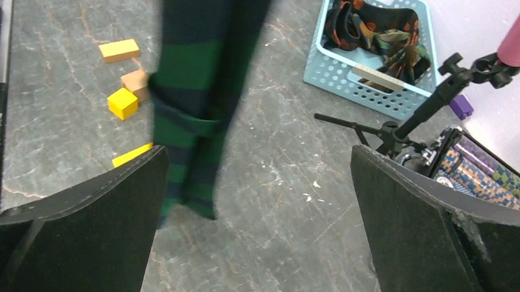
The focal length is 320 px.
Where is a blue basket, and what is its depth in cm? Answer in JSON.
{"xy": [337, 67], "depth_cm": 49.3}
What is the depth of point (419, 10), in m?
0.66
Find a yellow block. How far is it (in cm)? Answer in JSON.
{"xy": [123, 102], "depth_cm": 39.9}
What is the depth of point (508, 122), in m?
0.56
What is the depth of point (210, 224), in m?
0.36
